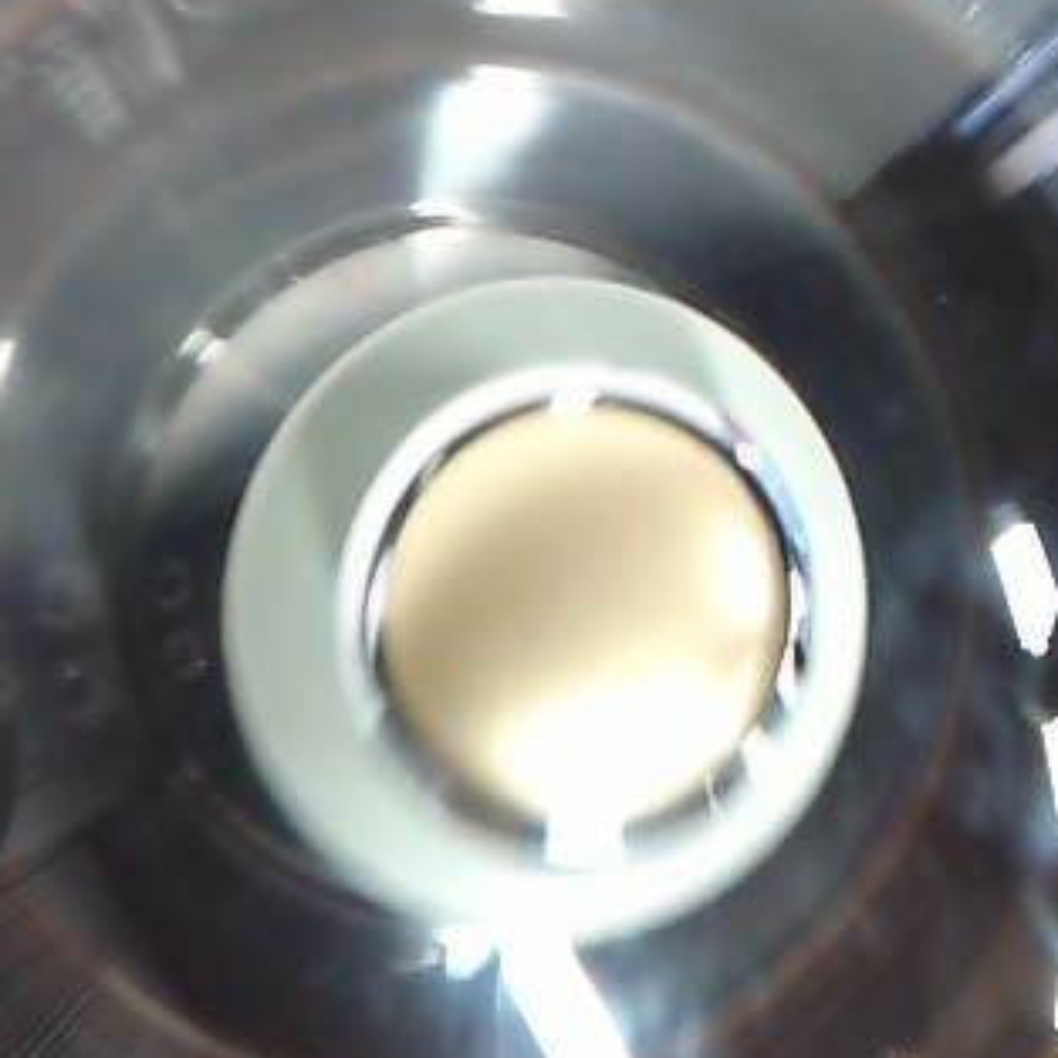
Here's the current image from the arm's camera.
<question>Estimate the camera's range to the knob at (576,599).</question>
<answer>Approx. 14.5 centimetres.</answer>
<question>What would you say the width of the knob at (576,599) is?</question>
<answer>Approx. 3.9 centimetres.</answer>
